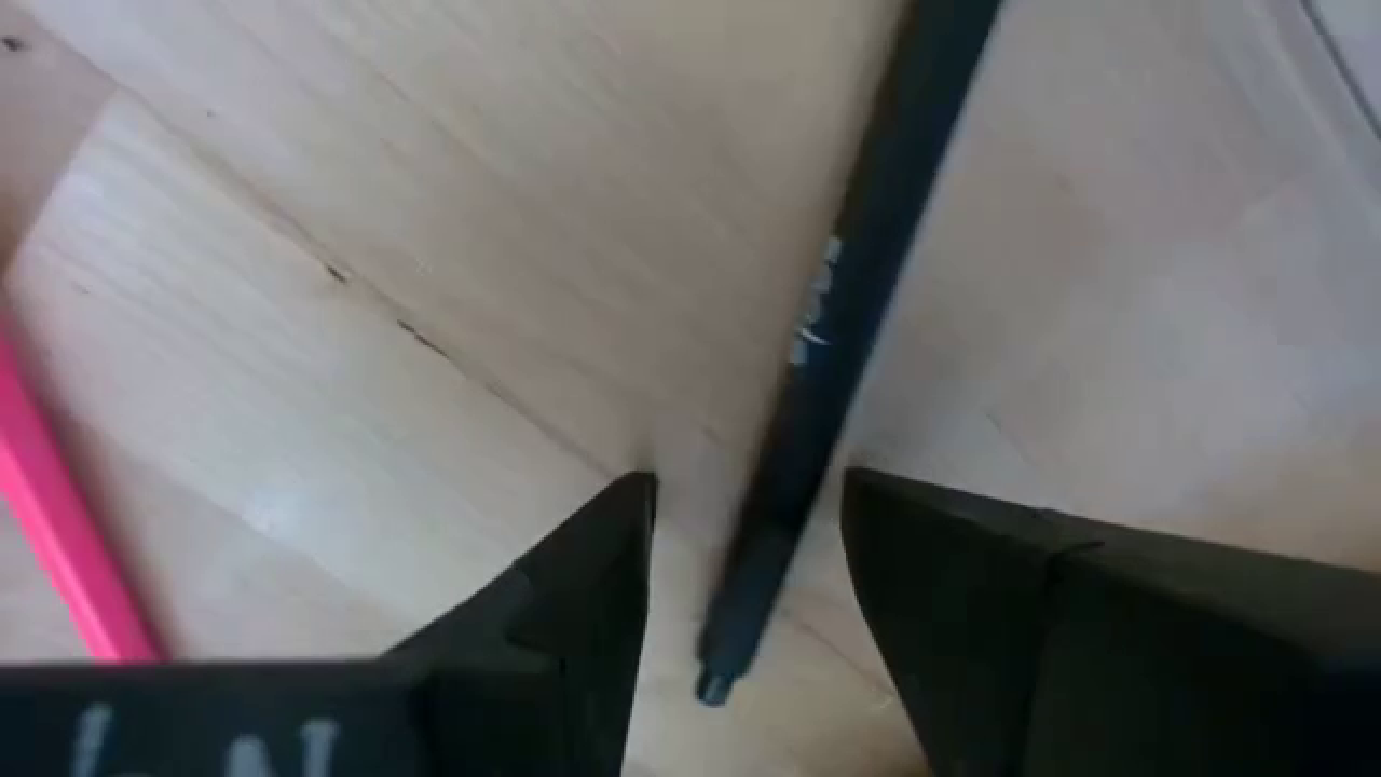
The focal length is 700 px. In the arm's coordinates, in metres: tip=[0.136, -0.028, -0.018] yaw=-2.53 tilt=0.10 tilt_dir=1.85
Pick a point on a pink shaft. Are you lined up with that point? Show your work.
Pink shaft: at (39, 495)
Spot straight below the gripper: (758, 503)
Offset right in the picture ≈ -0.104 m
Offset up in the picture ≈ 0.007 m
Picture right, in the arm's axes = (cos(yaw), sin(yaw)) = (cos(-2.53), sin(-2.53)) = (-0.819, -0.574)
Picture up, in the arm's axes = (-sin(yaw), cos(yaw)) = (0.574, -0.819)
Move = offset right × picture right + offset up × picture up = -0.104 × (-0.819, -0.574) + 0.007 × (0.574, -0.819) = (0.089, 0.054) m
Goal = tip + move = (0.136, -0.028) + (0.089, 0.054) = (0.225, 0.026) m
Length of the move = √(0.089² + 0.054²) = 0.104 m
Lined up (within 0.02 m)? 0.104 ≥ 0.02, so no
